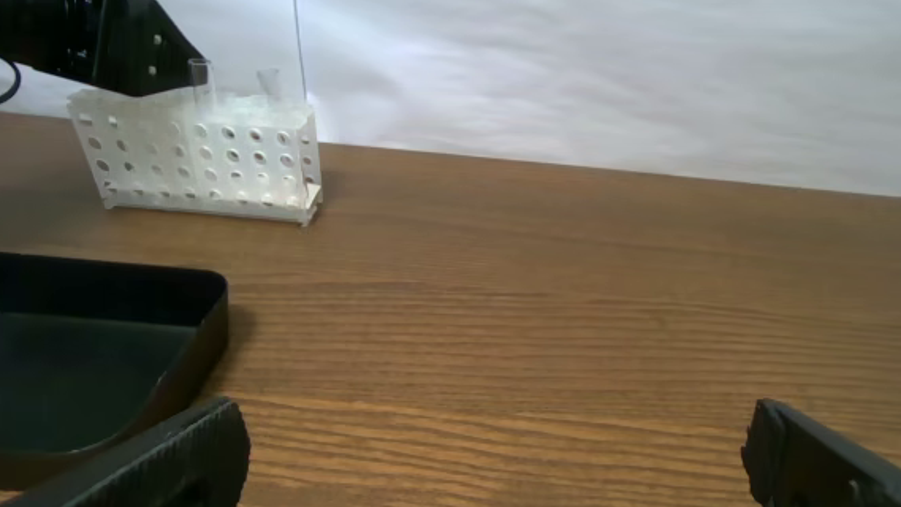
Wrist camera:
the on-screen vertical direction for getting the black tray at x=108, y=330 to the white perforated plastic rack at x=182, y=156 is up
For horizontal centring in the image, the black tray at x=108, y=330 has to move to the right.
